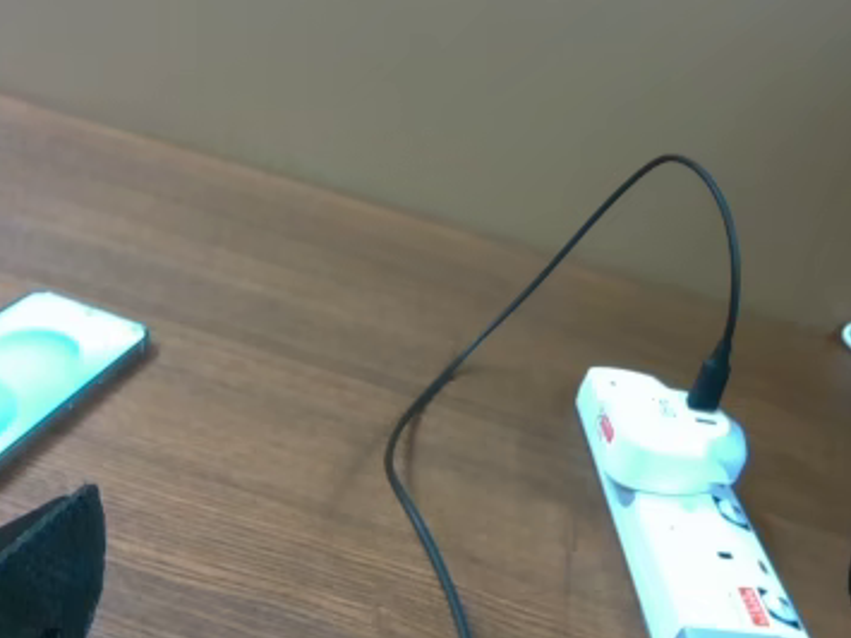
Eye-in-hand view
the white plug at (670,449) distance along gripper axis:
9 inches
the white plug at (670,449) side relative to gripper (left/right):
right
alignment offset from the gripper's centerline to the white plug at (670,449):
right by 3 inches; down by 6 inches
